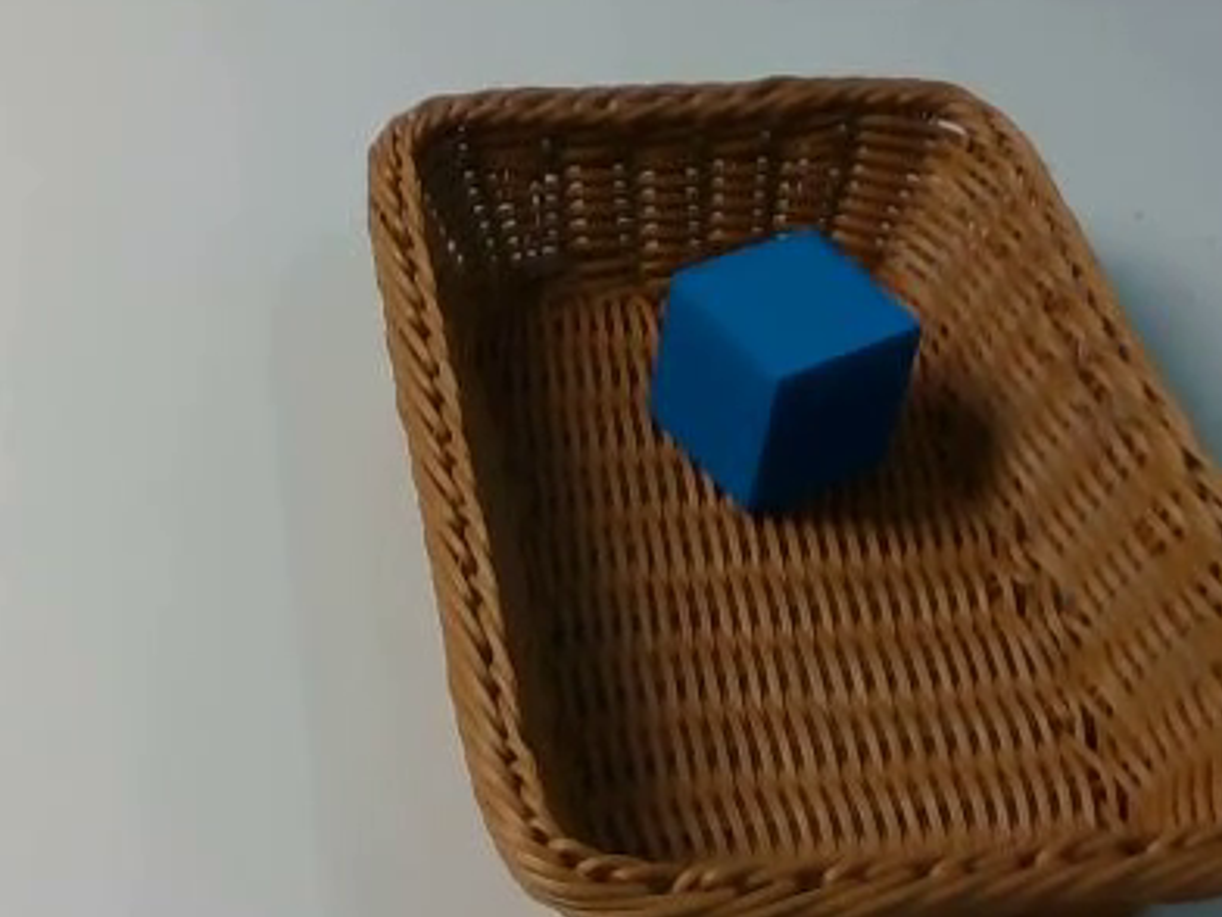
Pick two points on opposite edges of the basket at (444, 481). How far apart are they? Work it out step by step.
Physical size ≈ 19.9 cm
Edges: (435, 576), (1195, 434)
Size in the image = sqrt((1195 - 435)^2 + (576 - 434)^2) = 773 px
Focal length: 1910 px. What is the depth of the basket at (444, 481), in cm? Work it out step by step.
Distance from the camera = focal length * physical size / size in the image = 1910 * 19.9 / 773 = 49.2 cm
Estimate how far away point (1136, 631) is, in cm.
49.0
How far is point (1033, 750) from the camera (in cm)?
49.6
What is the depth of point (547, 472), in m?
0.555
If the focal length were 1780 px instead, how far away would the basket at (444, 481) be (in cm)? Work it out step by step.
Distance from the camera = focal length * physical size / size in the image = 1780 * 19.9 / 773 = 45.8 cm
